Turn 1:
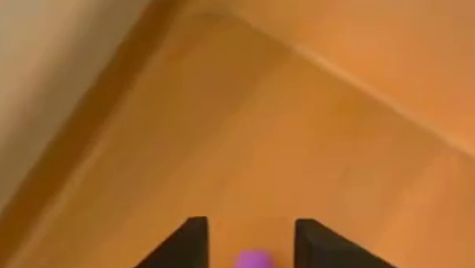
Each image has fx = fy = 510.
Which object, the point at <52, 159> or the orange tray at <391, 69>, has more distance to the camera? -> The point at <52, 159>.
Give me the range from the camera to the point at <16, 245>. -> Approximately 16.3 cm.
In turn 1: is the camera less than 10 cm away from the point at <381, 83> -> no
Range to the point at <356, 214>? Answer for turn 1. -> It's 15.3 cm away.
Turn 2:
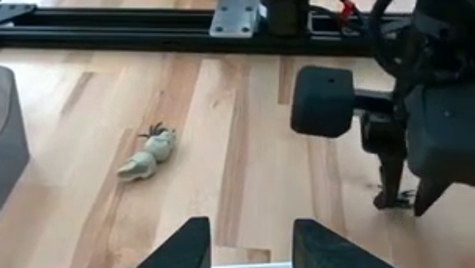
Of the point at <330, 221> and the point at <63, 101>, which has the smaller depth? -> That's the point at <330, 221>.
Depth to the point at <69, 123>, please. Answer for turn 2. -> It's roughly 49.0 cm from the lens.
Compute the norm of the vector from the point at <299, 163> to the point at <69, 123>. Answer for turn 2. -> About 22.6 cm, straight-line.
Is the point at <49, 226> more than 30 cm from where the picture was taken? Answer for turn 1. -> no
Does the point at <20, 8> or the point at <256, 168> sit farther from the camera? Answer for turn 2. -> The point at <20, 8> is further.
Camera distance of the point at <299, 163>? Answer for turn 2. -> It's about 44.4 cm away.
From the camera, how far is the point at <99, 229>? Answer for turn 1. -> Roughly 16.2 cm from the viewpoint.
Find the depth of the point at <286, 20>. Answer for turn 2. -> Maybe 57.3 cm.
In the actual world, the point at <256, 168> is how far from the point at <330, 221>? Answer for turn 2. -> It comes to 8.1 cm.
